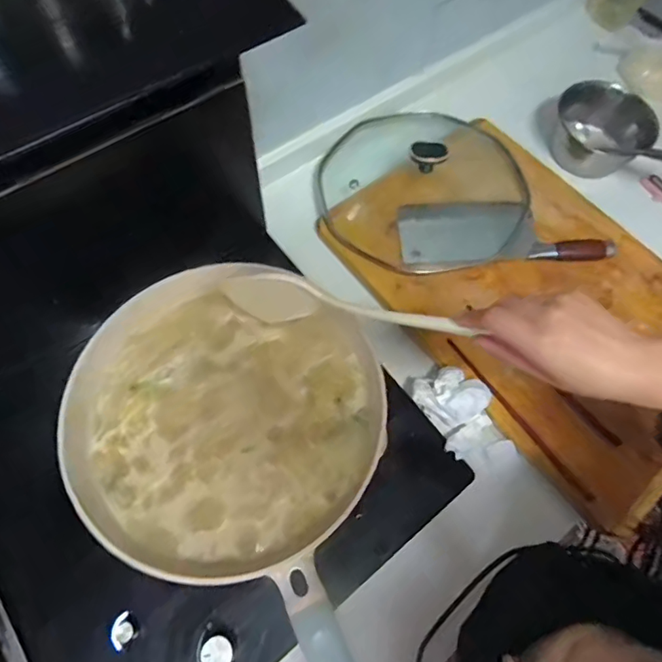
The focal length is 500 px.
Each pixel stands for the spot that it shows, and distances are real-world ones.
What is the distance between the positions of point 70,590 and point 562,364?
1.762ft

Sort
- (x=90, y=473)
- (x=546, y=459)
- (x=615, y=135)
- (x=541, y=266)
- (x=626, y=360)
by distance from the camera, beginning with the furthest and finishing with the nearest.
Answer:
(x=615, y=135), (x=541, y=266), (x=546, y=459), (x=90, y=473), (x=626, y=360)

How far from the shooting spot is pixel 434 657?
520mm

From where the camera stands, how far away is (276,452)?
19.77 inches

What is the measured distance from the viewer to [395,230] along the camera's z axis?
717 mm

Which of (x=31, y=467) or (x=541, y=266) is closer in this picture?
(x=31, y=467)

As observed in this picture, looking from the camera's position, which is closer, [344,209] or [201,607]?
[201,607]

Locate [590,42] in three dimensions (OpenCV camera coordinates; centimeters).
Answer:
(45.0, -50.1, 83.2)

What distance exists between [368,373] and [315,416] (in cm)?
7.5

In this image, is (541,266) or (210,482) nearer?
(210,482)

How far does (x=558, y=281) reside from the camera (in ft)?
2.276

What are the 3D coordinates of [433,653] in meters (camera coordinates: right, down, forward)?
(0.103, 0.323, 0.522)

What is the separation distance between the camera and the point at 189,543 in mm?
472

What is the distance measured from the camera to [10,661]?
0.524 meters

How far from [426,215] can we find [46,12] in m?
0.494

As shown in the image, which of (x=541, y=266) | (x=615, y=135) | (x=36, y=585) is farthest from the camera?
(x=615, y=135)

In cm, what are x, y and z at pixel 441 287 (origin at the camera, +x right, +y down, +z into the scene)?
(15.5, -6.2, 69.5)

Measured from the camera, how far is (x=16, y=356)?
1.844 ft

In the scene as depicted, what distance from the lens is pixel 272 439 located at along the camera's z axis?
1.659ft

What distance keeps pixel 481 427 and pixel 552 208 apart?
1.210ft

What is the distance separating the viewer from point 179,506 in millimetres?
486

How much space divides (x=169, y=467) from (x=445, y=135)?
2.061 ft

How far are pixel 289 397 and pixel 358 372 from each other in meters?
0.080
